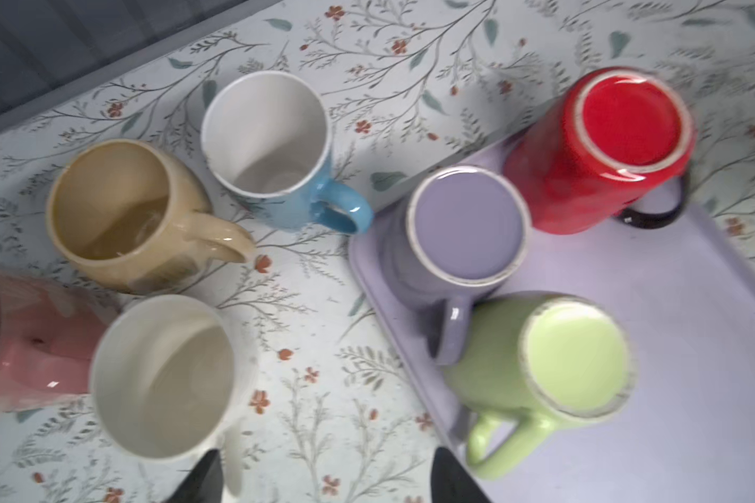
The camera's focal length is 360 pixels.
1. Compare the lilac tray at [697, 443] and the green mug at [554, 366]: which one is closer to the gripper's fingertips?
the green mug
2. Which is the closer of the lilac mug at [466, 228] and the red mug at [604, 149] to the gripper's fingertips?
the lilac mug
